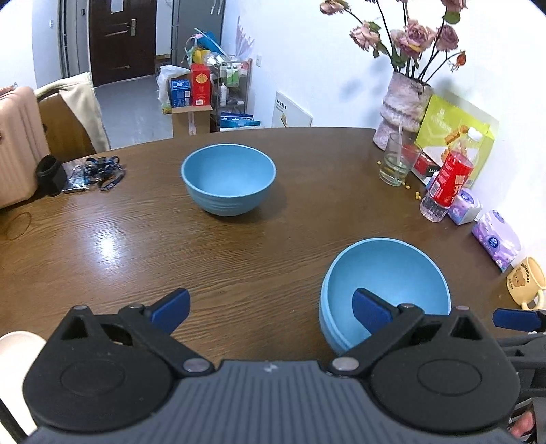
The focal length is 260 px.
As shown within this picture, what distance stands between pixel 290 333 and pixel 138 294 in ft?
0.674

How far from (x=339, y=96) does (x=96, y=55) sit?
14.696 ft

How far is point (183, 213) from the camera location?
410mm

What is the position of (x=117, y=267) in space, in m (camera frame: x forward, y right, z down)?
(0.321, -0.225, 0.057)

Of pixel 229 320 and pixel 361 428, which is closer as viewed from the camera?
pixel 361 428

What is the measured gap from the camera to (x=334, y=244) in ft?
1.340

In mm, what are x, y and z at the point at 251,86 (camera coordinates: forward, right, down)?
(1807, -168, -1124)

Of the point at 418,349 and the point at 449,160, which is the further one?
the point at 449,160

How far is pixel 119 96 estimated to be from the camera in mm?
2872

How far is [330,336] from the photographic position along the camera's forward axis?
0.233 meters

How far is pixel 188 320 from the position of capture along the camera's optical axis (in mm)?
289

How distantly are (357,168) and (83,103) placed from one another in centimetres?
76.0

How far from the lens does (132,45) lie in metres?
3.030

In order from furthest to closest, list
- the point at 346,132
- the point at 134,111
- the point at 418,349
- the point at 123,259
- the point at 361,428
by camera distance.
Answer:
the point at 134,111 → the point at 346,132 → the point at 123,259 → the point at 418,349 → the point at 361,428

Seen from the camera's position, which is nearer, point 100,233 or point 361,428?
point 361,428

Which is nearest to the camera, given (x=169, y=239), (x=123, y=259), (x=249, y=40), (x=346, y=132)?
(x=123, y=259)

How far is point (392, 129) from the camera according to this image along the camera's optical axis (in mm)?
643

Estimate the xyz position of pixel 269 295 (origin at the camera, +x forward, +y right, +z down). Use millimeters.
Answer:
(331, -4, 89)

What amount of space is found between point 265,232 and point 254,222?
0.029 m

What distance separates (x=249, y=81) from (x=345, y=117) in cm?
120.7

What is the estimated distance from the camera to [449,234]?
47.6 cm

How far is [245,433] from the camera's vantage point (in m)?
0.037

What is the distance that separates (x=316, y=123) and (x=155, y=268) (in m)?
1.087
